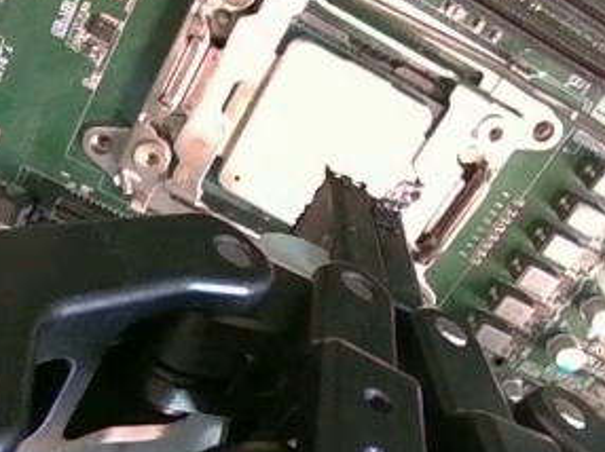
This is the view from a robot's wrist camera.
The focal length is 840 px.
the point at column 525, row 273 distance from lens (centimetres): 22.0
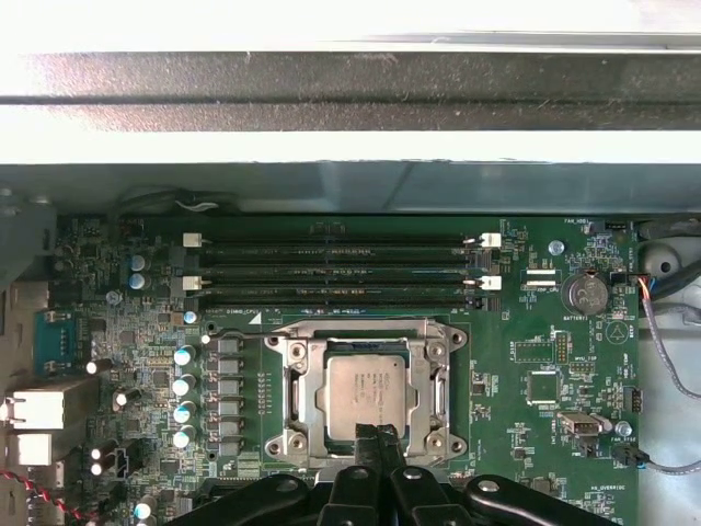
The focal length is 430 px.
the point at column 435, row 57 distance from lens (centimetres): 7.2
